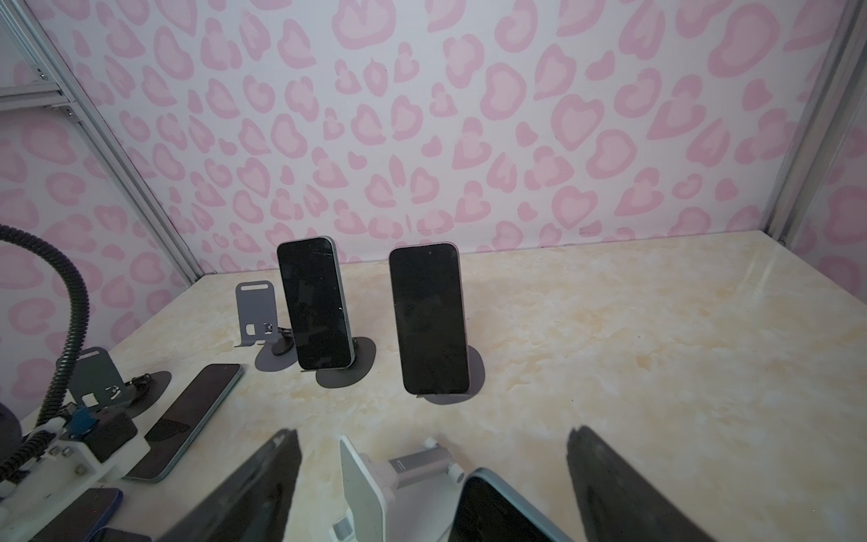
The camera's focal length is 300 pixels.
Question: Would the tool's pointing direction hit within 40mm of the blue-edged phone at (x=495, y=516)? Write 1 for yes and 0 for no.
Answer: 0

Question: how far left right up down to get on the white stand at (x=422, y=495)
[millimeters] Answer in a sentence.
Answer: I'd say 5mm left and 202mm down.

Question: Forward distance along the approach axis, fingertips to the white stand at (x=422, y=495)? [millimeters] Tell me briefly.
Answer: Estimated 96mm.

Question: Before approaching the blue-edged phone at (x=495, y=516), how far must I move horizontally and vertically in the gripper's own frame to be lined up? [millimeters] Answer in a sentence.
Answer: It's 30mm right and 68mm down in the gripper's frame.

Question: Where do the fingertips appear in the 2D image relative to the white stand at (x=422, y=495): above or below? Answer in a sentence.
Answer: In the 2D image, the fingertips are above the white stand at (x=422, y=495).

